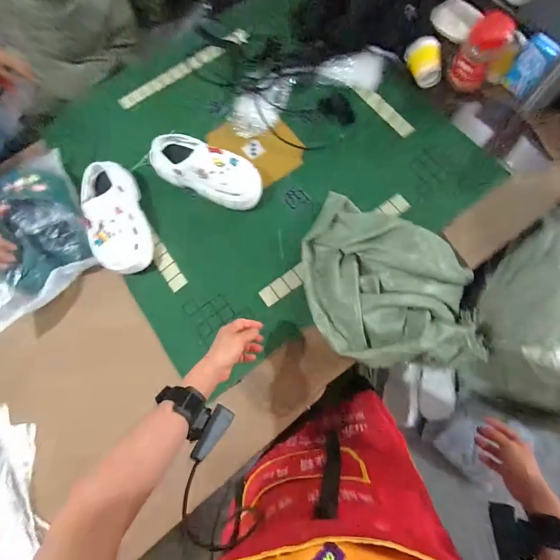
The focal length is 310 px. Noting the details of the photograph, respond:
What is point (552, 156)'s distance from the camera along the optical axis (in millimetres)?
731

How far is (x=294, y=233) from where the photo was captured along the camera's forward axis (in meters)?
0.696

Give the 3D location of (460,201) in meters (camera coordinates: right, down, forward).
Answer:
(0.422, -0.183, 0.700)

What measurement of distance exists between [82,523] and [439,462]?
1330mm

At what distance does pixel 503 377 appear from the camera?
96.9 cm

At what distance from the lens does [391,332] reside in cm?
59.6

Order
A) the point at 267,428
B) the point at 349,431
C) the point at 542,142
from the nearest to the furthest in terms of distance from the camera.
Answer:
the point at 267,428 → the point at 349,431 → the point at 542,142

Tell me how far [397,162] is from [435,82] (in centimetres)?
23.8

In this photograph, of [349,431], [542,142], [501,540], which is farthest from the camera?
[542,142]

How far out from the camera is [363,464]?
50.5 cm

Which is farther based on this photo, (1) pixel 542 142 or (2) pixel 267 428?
(1) pixel 542 142

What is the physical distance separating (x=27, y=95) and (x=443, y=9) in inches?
47.13

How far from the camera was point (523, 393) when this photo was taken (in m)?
0.923

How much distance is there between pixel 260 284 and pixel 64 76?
4.939ft

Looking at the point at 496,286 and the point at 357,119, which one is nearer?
the point at 357,119

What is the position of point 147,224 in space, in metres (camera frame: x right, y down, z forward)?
(-0.304, -0.128, 0.709)

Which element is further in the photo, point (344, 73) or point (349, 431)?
point (344, 73)

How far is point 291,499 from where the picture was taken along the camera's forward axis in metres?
0.424

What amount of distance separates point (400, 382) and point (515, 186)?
767 millimetres

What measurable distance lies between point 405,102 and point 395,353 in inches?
25.75

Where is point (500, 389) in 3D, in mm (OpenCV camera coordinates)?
(742, 368, 1010)

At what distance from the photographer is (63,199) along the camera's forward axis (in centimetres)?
68.9

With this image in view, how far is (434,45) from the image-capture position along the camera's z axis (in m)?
0.765
